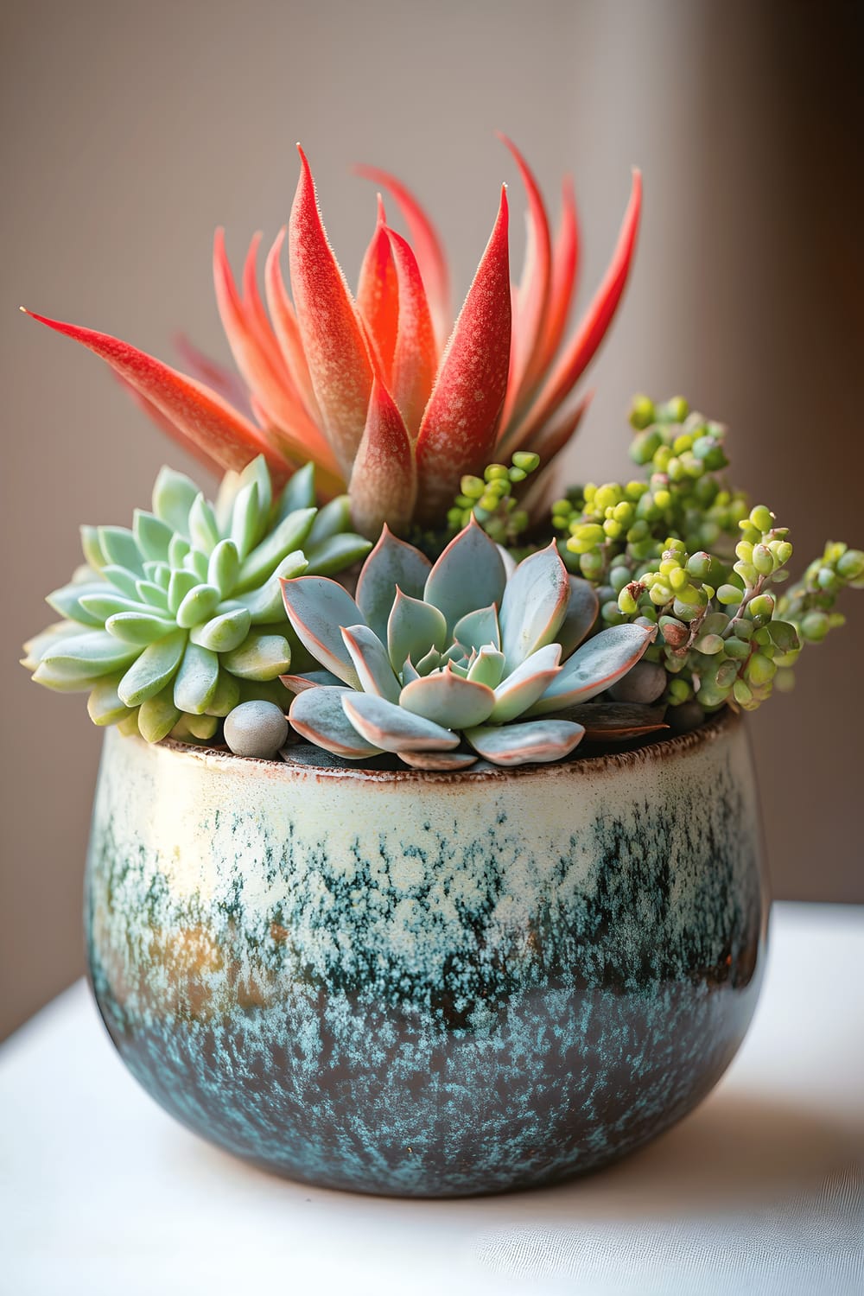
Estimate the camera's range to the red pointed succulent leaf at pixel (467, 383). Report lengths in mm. 434
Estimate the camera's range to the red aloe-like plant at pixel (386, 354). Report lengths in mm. 461
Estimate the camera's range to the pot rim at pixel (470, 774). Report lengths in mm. 390
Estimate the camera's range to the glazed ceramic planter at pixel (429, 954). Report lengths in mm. 390
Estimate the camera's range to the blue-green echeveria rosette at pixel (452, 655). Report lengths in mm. 413
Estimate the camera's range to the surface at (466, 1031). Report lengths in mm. 391
